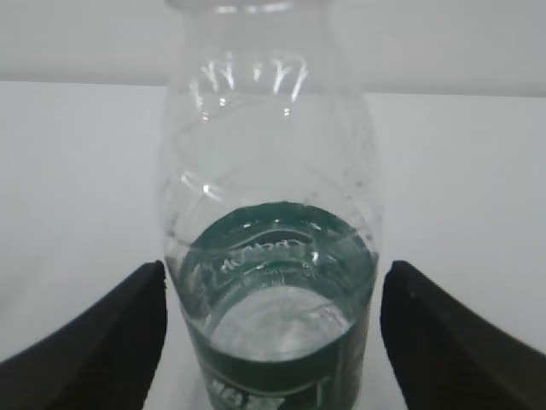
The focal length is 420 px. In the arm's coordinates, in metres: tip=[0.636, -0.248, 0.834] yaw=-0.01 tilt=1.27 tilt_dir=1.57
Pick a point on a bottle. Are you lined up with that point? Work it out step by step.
Bottle: pixel (262, 98)
Spot straight below the gripper: (270, 391)
Offset right in the picture ≈ -0.004 m
Offset up in the picture ≈ 0.279 m
Picture right, in the arm's axes = (cos(yaw), sin(yaw)) = (cos(-0.01), sin(-0.01)) = (1.000, -0.010)
Picture up, in the arm's axes = (-sin(yaw), cos(yaw)) = (0.010, 1.000)
Move = offset right × picture right + offset up × picture up = -0.004 × (1.000, -0.010) + 0.279 × (0.010, 1.000) = (-0.001, 0.279) m
New position = tip + move = (0.636, -0.248) + (-0.001, 0.279) = (0.635, 0.031) m
Distance to move = √((-0.001)² + 0.279²) = 0.279 m
Lined up (within 0.02 m)? 0.279 ≥ 0.02, so no
